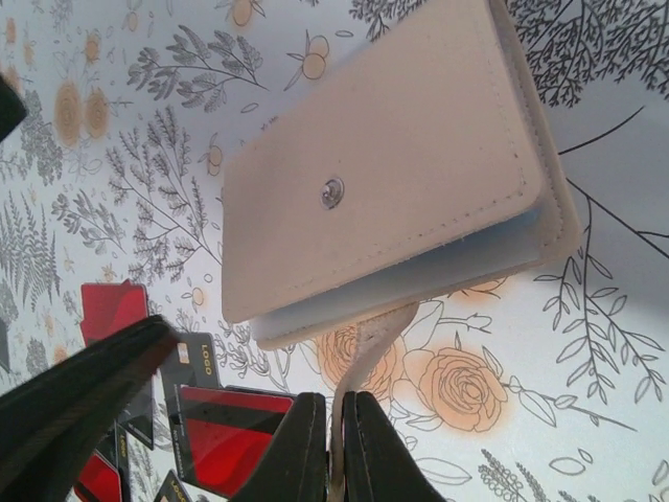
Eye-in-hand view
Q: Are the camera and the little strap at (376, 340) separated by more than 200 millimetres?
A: nope
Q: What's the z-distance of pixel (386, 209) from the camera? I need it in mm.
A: around 112 millimetres
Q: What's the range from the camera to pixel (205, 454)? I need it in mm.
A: around 232 millimetres
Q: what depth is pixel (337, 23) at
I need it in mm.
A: around 155 millimetres
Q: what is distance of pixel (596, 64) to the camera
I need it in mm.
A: around 109 millimetres
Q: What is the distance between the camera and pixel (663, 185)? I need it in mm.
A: around 103 millimetres
